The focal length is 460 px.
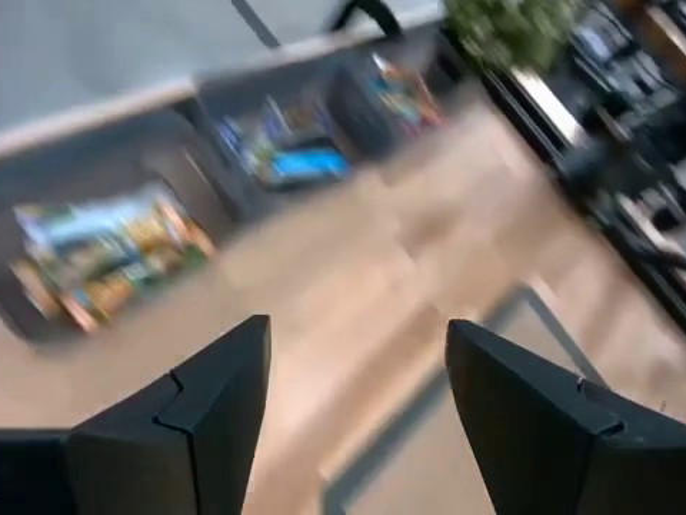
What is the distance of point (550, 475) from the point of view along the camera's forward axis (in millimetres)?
68

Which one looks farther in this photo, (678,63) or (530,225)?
(678,63)

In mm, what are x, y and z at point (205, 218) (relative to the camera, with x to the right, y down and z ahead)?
(-139, -39, 461)

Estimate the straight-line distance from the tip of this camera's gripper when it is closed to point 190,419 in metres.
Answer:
0.057

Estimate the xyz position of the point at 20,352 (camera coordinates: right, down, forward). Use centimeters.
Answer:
(-25.0, 7.4, 34.6)

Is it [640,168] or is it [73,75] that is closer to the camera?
[640,168]

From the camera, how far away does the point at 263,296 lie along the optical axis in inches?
18.15

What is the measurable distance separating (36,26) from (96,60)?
19.9 centimetres

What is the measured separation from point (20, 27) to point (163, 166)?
1417 mm

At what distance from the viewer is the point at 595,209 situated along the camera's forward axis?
31.35 inches

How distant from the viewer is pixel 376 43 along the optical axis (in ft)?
2.300

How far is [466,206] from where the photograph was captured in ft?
2.191

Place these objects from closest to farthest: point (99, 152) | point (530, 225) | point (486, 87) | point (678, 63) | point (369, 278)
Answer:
point (99, 152) → point (369, 278) → point (530, 225) → point (486, 87) → point (678, 63)

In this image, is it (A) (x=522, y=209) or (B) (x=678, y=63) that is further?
(B) (x=678, y=63)

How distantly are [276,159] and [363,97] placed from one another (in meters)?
0.133

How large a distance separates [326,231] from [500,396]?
0.457 m

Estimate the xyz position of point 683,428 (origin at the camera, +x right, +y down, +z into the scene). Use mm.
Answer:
(46, 23, 63)

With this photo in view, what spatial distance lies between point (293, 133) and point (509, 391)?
19.53 inches

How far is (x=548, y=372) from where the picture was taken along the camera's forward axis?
3.03 inches

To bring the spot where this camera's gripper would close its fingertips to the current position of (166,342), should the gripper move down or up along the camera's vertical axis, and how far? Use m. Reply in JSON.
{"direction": "down", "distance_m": 0.055}

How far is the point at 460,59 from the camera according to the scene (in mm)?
667

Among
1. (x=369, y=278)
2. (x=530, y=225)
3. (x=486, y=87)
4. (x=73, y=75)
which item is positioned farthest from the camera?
(x=73, y=75)

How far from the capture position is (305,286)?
48.8 centimetres

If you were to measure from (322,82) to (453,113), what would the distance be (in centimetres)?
24.3

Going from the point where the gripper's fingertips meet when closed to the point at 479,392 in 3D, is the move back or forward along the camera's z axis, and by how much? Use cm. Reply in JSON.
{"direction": "back", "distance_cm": 2.1}

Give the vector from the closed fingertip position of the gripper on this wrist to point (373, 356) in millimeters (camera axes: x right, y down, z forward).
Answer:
(26, 85, 382)

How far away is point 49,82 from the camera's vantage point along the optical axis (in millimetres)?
1383
